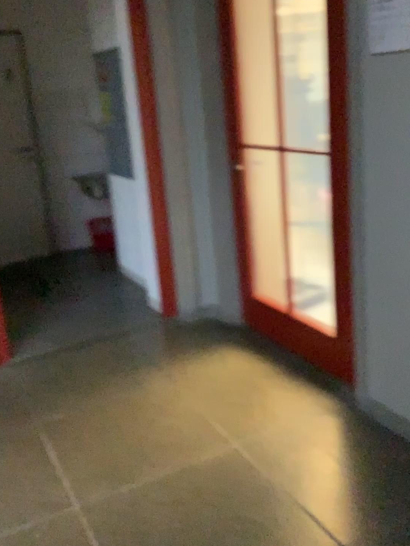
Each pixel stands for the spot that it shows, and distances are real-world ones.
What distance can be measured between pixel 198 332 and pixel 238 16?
184 centimetres

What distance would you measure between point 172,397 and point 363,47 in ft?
5.84

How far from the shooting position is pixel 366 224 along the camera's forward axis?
2511mm

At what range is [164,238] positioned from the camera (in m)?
3.83

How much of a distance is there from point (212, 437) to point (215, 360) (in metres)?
0.75

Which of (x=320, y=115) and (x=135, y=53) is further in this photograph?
(x=320, y=115)

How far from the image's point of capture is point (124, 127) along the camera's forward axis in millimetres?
4236

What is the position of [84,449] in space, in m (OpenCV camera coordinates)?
(-0.50, 0.73, 2.63)

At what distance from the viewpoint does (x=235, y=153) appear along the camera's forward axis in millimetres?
3478

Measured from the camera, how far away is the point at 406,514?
2099 millimetres

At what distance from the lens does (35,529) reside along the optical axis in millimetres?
2198

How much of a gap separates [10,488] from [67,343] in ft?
4.47

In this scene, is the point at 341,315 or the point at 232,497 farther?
the point at 341,315

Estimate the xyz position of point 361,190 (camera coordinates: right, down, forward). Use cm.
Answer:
(64, -34, 251)

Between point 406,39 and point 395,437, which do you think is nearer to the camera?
point 406,39

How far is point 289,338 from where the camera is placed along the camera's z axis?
3355 mm

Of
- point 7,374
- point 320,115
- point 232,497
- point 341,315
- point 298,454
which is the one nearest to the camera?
point 232,497

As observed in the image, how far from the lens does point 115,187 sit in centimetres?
472

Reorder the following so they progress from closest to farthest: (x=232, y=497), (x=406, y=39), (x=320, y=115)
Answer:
(x=406, y=39) < (x=232, y=497) < (x=320, y=115)

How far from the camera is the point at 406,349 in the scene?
2440mm

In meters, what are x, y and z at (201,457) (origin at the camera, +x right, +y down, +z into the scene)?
(-0.01, 0.73, 2.50)

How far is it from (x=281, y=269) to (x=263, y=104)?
102 centimetres

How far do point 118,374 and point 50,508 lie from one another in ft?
3.40
